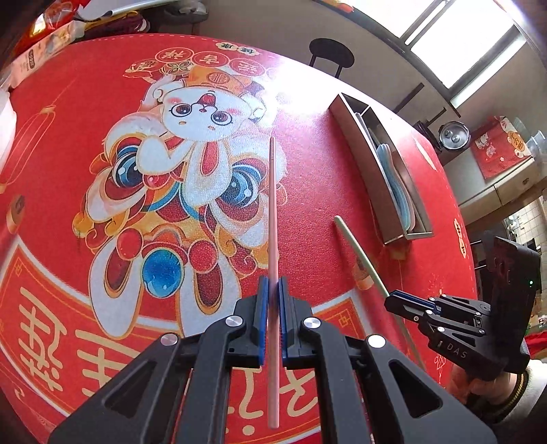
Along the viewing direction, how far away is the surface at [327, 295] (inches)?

7.6 inches

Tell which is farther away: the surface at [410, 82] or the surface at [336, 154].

the surface at [410, 82]

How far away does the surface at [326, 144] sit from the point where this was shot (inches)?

11.1 inches

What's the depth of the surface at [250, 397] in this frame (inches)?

5.2 inches

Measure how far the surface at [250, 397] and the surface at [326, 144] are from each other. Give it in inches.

12.4 inches

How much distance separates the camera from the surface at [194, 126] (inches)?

8.3 inches

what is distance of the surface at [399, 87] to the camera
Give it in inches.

38.3 inches

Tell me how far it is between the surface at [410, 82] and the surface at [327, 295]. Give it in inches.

59.9 inches

